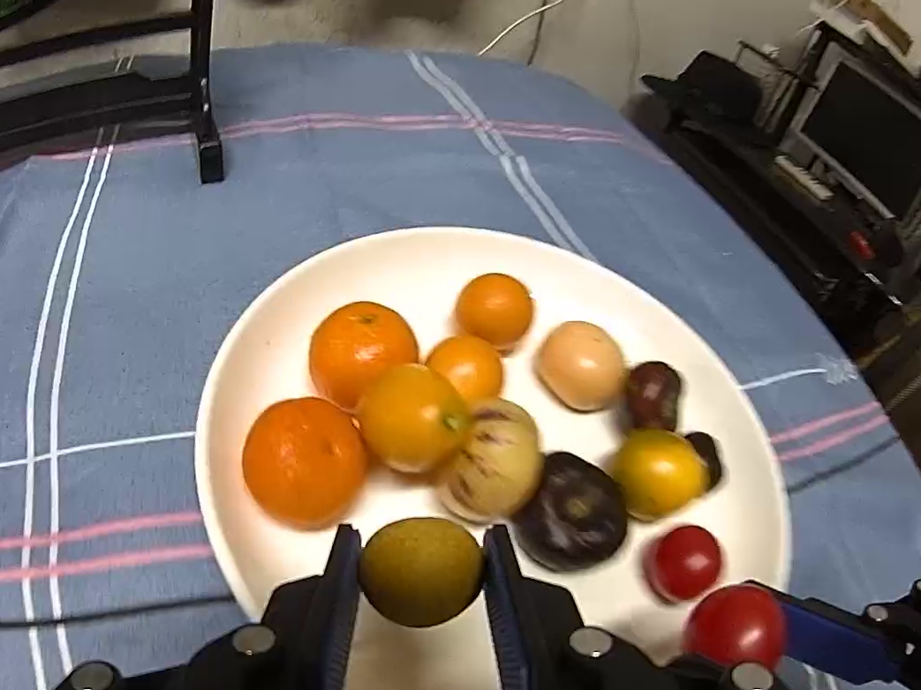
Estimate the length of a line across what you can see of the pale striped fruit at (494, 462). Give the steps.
Physical size ≈ 3.1 cm
Endpoints: (459, 447), (539, 483)
Apparent size = √((539 − 459)² + (483 − 447)²) = 88 px
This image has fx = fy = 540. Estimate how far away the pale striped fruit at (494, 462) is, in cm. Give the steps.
Depth = focal length × physical size ÷ apparent size = 540 × 3.1 ÷ 88 = 19.0 cm
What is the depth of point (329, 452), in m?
0.176
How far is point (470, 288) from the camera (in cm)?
24.7
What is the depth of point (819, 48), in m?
0.885
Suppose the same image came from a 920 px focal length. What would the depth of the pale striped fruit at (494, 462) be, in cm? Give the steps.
Depth = focal length × physical size ÷ apparent size = 920 × 3.1 ÷ 88 = 32.4 cm
